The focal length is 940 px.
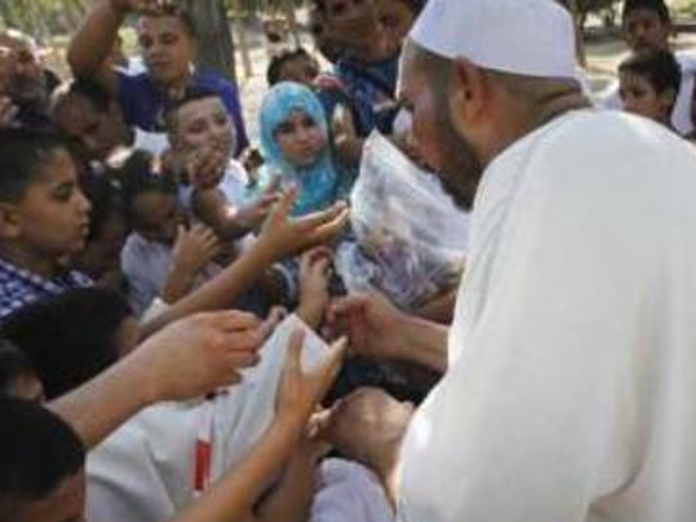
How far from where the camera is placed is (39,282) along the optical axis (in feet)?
9.27

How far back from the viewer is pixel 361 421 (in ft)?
5.95

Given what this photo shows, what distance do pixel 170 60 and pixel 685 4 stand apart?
22.7 metres

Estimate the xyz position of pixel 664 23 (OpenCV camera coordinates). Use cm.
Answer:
(182, -138, 519)

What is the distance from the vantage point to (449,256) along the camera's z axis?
2.41 metres

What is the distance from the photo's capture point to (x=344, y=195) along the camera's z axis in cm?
381

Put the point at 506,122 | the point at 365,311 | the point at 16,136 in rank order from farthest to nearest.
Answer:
1. the point at 16,136
2. the point at 365,311
3. the point at 506,122

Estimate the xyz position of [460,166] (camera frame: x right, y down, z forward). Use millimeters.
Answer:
(207, -172, 1692)

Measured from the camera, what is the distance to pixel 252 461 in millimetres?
1667

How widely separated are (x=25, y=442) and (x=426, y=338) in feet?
2.92

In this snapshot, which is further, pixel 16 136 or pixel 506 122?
pixel 16 136

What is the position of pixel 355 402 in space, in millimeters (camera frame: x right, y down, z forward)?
(21, 278, 1863)

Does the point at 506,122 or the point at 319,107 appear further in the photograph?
the point at 319,107

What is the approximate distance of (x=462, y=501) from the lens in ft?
4.34

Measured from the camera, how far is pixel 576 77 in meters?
1.65

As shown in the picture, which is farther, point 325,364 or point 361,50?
point 361,50

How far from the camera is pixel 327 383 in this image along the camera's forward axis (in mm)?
1795

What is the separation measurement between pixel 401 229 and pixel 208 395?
0.72m

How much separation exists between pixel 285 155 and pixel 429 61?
83.1 inches

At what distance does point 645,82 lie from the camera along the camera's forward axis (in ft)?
13.1

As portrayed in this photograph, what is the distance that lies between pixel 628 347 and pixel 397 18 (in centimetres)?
244

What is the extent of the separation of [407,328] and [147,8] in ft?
8.79

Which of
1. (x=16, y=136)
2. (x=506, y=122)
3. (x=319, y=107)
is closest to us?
(x=506, y=122)
